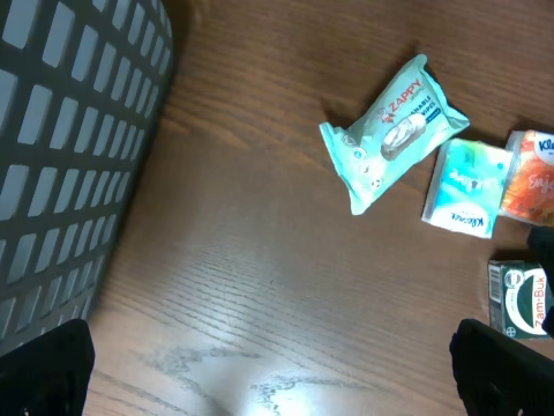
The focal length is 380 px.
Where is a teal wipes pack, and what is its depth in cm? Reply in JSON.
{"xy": [410, 121], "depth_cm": 29.6}
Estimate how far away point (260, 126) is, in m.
0.343
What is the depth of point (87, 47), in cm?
18.3
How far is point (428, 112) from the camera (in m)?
0.295
